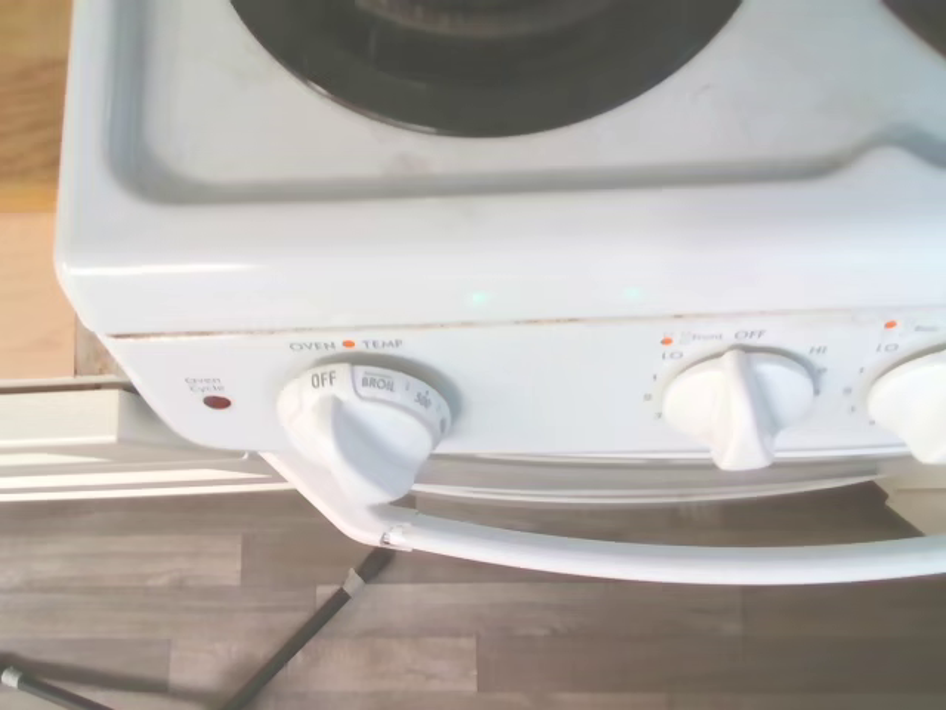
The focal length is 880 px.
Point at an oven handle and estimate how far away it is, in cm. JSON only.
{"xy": [665, 553], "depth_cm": 38.8}
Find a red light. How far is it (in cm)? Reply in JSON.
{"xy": [216, 400], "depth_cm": 31.8}
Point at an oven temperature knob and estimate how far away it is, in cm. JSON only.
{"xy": [361, 428], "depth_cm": 29.1}
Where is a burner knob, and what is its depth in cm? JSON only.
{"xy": [738, 407], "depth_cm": 28.6}
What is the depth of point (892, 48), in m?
0.268
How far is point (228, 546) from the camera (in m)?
1.194
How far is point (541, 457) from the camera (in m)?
0.390
